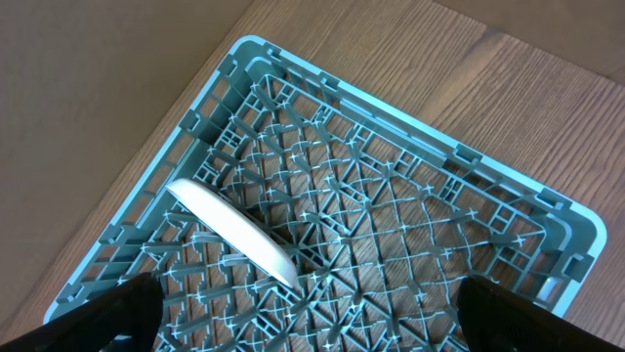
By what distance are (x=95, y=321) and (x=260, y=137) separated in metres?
0.435

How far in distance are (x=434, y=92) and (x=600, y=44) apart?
0.197 meters

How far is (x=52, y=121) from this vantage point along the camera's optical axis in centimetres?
41.7

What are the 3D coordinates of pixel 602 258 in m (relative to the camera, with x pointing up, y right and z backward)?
(-0.103, 0.358, -0.385)

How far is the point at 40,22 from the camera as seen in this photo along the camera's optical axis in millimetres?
348

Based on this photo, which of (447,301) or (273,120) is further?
(273,120)

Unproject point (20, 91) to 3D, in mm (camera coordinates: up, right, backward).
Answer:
(98, -341, -370)

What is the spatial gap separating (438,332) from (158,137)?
528mm

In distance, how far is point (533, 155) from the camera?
42.4 cm

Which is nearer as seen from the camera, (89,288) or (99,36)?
(99,36)

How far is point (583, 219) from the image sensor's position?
323 mm

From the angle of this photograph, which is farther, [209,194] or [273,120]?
[273,120]

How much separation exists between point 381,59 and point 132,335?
0.501 m

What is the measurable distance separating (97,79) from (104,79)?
0.034 feet

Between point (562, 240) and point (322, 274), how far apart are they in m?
0.287

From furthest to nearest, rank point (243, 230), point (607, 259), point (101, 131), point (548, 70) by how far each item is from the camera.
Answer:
point (101, 131) → point (548, 70) → point (607, 259) → point (243, 230)

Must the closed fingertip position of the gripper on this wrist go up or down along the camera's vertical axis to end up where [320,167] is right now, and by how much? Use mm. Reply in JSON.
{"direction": "up", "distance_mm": 45}

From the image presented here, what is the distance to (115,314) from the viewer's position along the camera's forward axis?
2.87 inches

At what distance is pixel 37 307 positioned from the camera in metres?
0.537

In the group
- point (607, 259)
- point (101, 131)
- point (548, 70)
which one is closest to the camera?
point (607, 259)

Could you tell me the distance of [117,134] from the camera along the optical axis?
0.508 m

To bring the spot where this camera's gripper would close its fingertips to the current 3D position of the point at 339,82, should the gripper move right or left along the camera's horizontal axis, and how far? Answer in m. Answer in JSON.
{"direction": "right", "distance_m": 0.037}

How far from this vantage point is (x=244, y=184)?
49.6 cm

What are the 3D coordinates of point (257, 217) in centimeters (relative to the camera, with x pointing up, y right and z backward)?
(-6.5, -7.9, -48.3)

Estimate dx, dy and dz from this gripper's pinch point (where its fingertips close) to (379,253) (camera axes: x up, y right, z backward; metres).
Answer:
(-0.073, 0.096, -0.337)

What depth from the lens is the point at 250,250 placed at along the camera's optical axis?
302mm

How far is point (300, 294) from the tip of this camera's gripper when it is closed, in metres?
0.369
